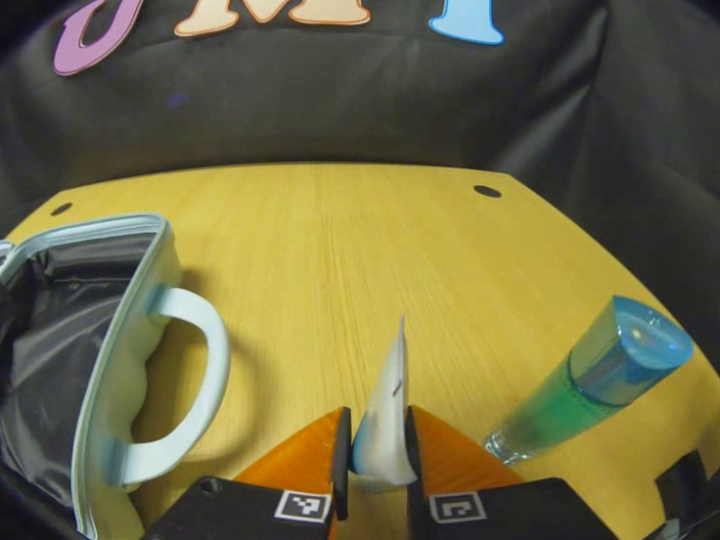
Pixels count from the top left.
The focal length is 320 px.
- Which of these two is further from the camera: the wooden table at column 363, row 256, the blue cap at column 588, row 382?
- The wooden table sits farther back.
